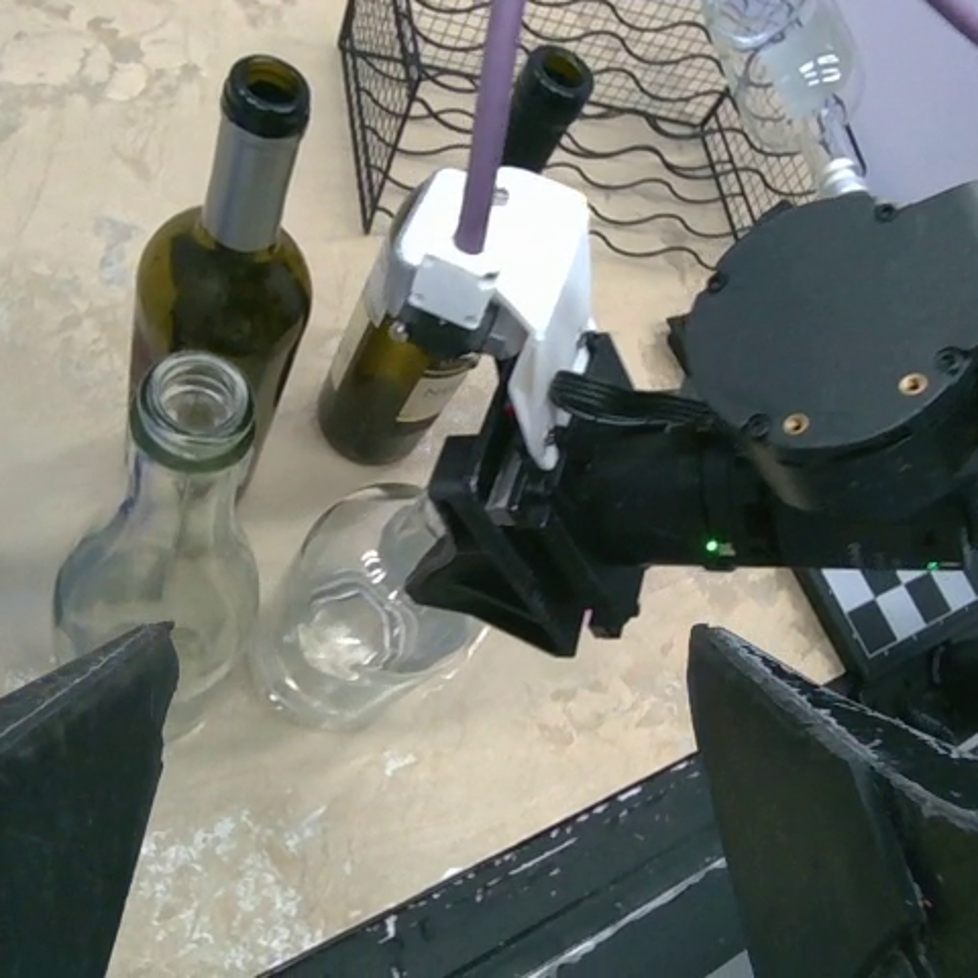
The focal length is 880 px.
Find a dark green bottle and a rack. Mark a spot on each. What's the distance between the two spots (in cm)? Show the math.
Dark green bottle: at (221, 280), depth ≈ 34.6 cm
Rack: at (665, 164), depth ≈ 82.2 cm
Offset in the image plane ≈ 35.9 cm
Depth offset = 82.2 − 34.6 = 47.6 cm
Total distance = √(offset in the image plane² + depth offset²) = √(35.9² + 47.6²) = 59.6 cm
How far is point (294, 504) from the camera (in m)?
0.544
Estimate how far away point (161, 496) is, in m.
0.240
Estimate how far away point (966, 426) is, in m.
0.182
